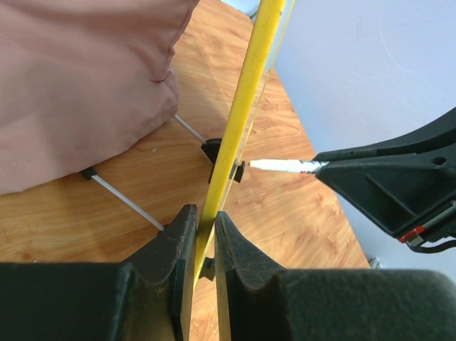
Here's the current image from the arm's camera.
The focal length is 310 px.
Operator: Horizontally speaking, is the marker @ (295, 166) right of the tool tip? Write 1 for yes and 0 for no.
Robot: 1
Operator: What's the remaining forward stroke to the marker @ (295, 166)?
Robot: Close to 3.0 in.
